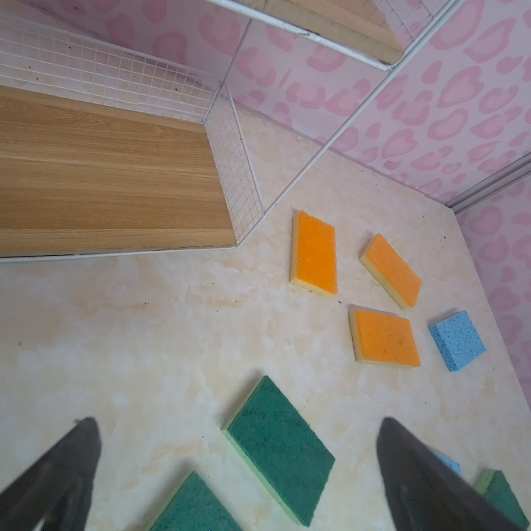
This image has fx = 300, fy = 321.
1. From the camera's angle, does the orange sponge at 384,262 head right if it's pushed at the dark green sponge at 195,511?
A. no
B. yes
A.
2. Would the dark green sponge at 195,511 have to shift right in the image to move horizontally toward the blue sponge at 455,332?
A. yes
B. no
A.
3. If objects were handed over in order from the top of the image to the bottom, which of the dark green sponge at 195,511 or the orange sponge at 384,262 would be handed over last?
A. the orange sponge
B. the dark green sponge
B.
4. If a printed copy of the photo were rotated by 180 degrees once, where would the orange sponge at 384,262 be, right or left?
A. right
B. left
B.
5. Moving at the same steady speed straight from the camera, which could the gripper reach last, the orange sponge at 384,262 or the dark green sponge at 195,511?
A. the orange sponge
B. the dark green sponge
A.
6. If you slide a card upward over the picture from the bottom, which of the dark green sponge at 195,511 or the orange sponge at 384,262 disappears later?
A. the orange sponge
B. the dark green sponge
A.
